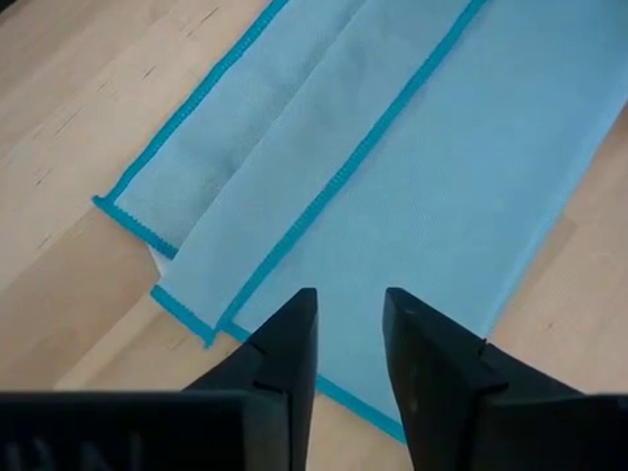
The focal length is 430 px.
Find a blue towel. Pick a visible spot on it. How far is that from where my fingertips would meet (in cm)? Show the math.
Where the fingertips would meet: pixel (348, 314), depth ≈ 11.0 cm
Blue towel: pixel (402, 182), depth ≈ 22.1 cm
Forward = object depth − fingertip depth = 22.1 − 11.0 = 11.1 cm
Right of the fingertips ≈ 3.9 cm
Down from the fingertips ≈ -4.9 cm
Distance = √(forward² + right² + down²) = √(11.1² + 3.9² + (-4.9)²) = 12.7 cm
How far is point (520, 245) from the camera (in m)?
0.226
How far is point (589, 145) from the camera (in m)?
0.238
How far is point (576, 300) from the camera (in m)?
0.227
